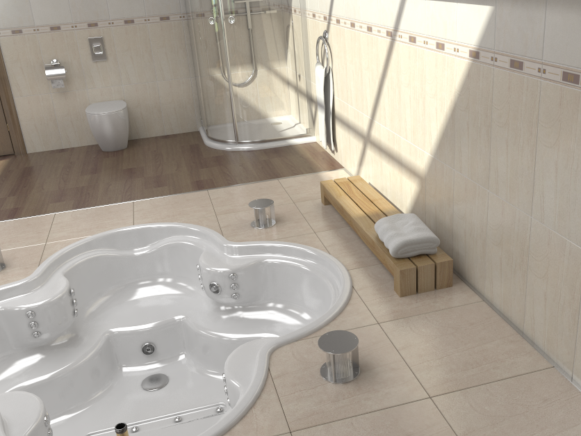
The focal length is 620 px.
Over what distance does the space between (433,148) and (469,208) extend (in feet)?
1.33

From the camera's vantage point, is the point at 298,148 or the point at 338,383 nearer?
the point at 338,383

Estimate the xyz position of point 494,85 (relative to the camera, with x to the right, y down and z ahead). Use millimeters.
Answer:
(783, -509, 2330)

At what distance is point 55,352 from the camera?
327cm

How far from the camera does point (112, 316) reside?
3607 mm

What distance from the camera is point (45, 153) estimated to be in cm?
554

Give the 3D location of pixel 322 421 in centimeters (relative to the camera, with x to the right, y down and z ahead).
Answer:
(11, 68, 207)

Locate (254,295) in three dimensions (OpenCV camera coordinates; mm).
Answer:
(-198, 422, 3388)

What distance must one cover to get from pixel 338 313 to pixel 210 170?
7.66ft

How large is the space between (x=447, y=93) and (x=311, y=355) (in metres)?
1.29

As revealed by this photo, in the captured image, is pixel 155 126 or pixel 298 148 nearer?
pixel 298 148

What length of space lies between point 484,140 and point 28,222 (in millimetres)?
2924

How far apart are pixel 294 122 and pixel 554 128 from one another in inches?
129

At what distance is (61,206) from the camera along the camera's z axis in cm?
422

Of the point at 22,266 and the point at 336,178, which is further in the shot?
the point at 336,178

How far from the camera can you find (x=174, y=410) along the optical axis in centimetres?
317

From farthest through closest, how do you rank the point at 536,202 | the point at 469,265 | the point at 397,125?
1. the point at 397,125
2. the point at 469,265
3. the point at 536,202

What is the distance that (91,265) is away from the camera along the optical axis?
360 centimetres

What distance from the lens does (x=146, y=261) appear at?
12.3 feet

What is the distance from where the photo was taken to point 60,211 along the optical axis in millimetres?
4126

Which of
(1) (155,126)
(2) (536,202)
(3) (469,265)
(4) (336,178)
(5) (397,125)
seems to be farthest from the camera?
(1) (155,126)

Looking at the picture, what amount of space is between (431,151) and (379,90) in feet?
2.34

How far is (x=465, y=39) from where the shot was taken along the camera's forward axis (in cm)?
248
